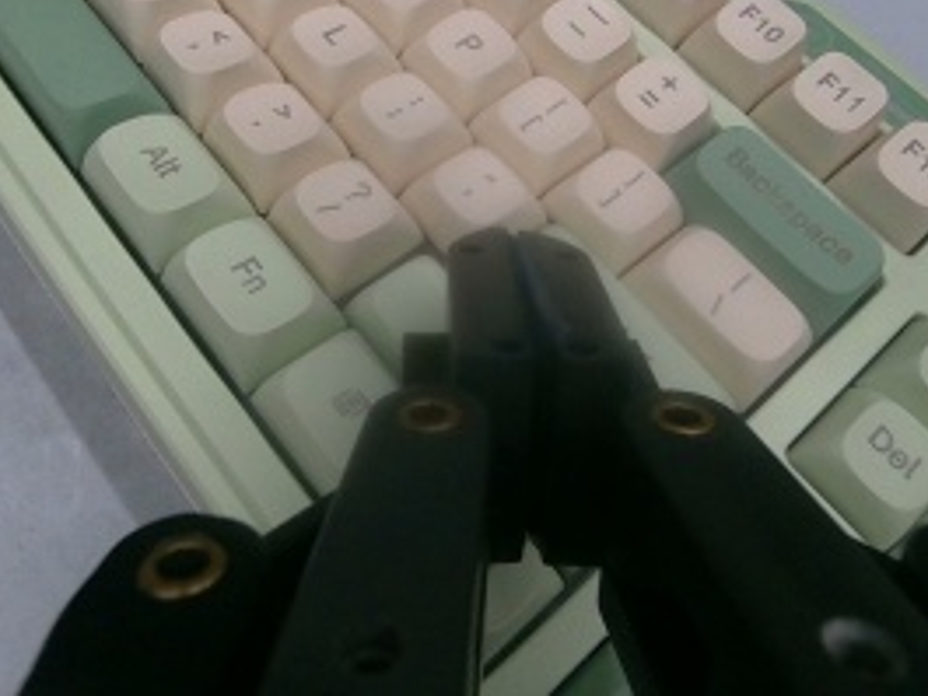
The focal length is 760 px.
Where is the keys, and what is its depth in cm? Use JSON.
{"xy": [285, 50], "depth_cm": 13.0}
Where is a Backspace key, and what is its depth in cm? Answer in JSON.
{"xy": [772, 225], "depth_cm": 12.2}
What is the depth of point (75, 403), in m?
0.12
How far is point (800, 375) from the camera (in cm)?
11.8
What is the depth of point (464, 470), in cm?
6.5
